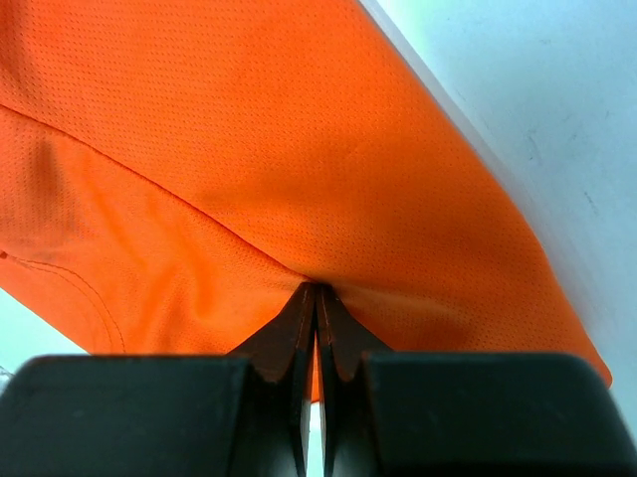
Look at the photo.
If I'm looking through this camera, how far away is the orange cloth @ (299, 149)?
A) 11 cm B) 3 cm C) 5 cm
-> A) 11 cm
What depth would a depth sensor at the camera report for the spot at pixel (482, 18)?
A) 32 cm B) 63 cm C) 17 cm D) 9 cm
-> D) 9 cm
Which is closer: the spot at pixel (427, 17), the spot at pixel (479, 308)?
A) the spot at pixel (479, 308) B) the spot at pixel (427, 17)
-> B) the spot at pixel (427, 17)
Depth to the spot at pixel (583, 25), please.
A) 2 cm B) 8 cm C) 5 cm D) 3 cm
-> B) 8 cm
